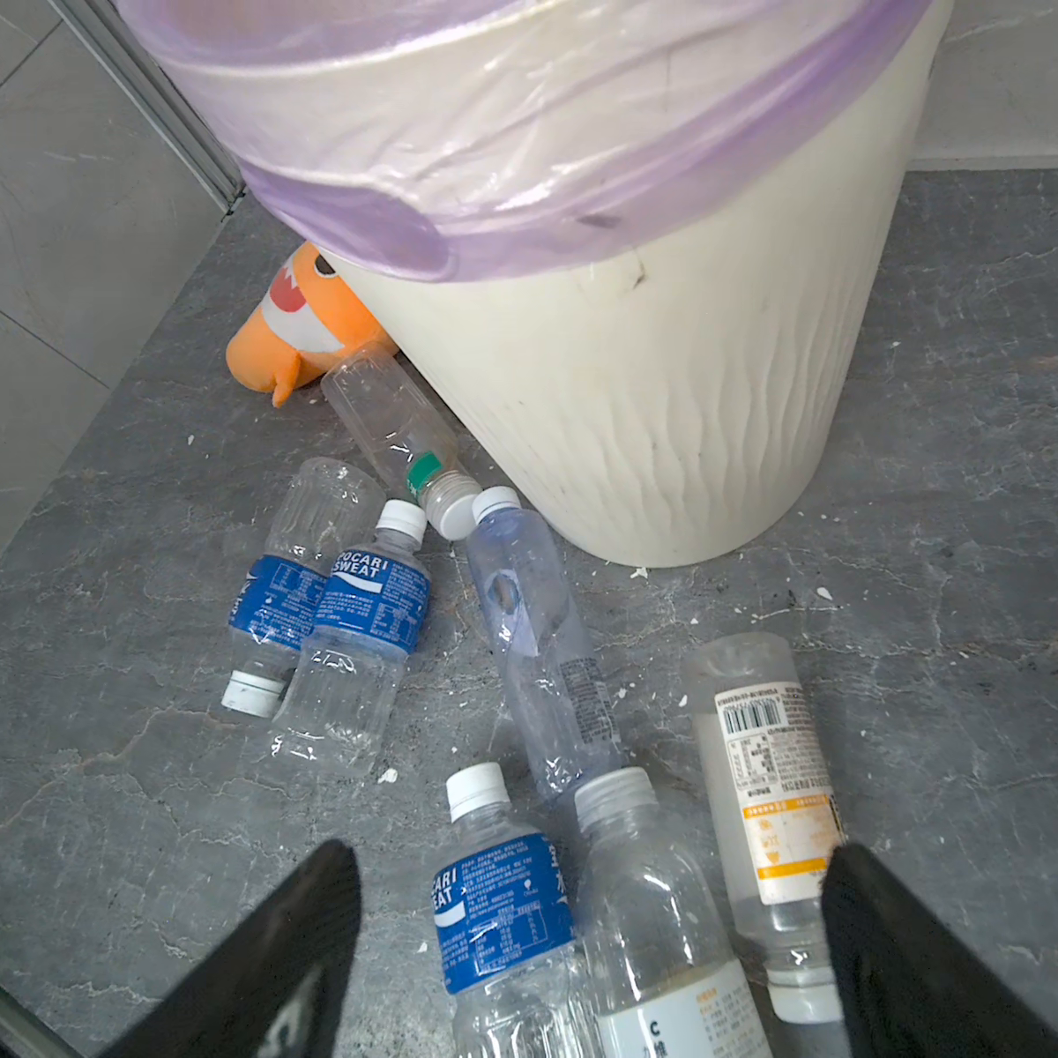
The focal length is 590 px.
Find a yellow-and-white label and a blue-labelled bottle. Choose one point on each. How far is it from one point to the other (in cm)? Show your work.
Yellow-and-white label: at (785, 795), depth ≈ 26.2 cm
Blue-labelled bottle: at (332, 501), depth ≈ 40.9 cm
Gap in the image plane ≈ 29.4 cm
Depth gap = 40.9 - 26.2 = 14.7 cm
Total distance = sqrt(gap in the image plane^2 + depth gap^2) = sqrt(29.4^2 + 14.7^2) = 32.9 cm
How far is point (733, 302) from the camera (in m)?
0.182
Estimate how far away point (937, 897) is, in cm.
27.9
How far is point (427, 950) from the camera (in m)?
0.327
